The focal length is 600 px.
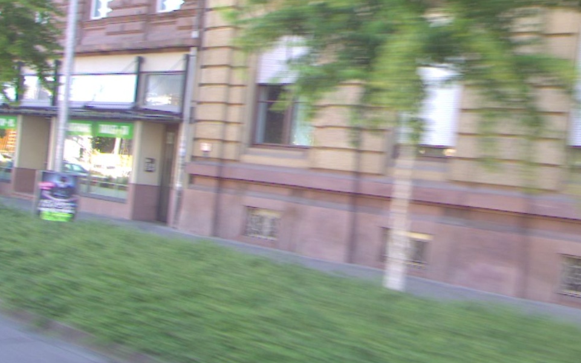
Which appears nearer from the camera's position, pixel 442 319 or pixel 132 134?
pixel 442 319

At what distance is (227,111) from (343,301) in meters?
9.11

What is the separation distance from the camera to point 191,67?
14824 mm

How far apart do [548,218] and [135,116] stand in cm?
926

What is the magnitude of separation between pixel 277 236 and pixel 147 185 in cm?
521

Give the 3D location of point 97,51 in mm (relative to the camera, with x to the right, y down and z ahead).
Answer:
(-5100, -3332, 17173)

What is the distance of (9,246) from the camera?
25.4 ft

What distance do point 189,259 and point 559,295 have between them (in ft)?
18.6

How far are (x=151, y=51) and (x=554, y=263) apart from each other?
442 inches

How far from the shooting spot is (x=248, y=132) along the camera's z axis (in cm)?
1403

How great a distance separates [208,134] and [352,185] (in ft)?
14.0

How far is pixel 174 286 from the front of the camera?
6031mm

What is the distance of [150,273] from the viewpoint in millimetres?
6275

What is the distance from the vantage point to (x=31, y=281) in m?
6.76

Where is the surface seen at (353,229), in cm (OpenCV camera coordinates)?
(124, 90, 1148)

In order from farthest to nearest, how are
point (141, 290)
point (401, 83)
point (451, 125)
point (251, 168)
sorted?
point (251, 168) > point (451, 125) > point (141, 290) > point (401, 83)

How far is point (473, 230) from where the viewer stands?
979cm

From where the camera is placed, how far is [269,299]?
556 centimetres

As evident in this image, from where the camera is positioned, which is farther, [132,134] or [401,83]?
[132,134]

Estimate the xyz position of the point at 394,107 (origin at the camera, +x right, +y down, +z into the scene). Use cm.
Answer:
(79, -53, 445)

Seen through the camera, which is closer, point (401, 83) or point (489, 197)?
point (401, 83)

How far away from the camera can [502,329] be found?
191 inches

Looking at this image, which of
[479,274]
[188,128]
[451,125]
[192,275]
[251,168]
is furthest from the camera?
[188,128]
